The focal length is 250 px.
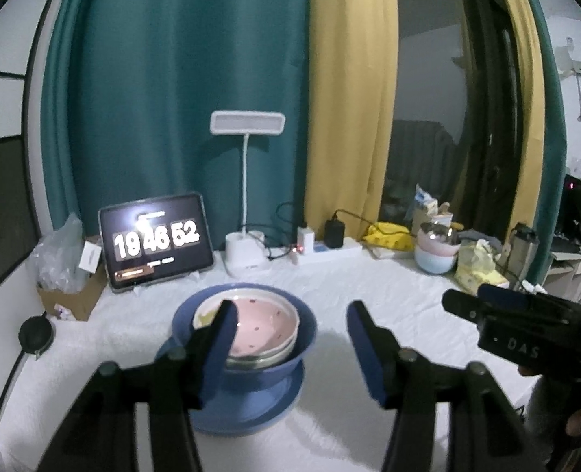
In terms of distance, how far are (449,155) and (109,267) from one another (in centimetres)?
154.6

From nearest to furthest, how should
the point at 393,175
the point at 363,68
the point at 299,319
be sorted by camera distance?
1. the point at 299,319
2. the point at 363,68
3. the point at 393,175

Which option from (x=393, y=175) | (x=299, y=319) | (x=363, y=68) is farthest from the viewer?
(x=393, y=175)

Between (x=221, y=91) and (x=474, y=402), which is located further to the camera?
(x=221, y=91)

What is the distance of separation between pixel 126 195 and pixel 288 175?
40.5cm

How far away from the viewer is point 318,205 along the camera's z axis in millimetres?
626

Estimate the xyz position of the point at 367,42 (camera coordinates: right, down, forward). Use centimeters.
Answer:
(17.9, -45.3, 43.2)

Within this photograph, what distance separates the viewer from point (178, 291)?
0.463m

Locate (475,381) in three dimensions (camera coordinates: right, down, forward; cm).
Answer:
(6.1, 4.8, 5.5)

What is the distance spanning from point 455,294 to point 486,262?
0.424m

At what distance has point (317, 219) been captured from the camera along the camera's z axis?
0.644 meters

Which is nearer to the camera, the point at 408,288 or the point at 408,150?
the point at 408,288

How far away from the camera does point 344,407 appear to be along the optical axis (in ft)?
0.828

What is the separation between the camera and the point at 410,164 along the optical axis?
111.5 cm

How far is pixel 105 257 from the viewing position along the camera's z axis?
407mm

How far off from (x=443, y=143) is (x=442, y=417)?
1.327m

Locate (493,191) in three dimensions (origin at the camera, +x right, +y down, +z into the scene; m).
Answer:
(1.027, -0.234, 0.938)

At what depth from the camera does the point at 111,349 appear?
0.291 meters

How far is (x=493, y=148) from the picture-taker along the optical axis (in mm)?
863

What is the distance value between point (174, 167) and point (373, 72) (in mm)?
522

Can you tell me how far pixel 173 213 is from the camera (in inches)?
19.98

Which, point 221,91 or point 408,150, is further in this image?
point 408,150

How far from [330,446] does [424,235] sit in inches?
18.96
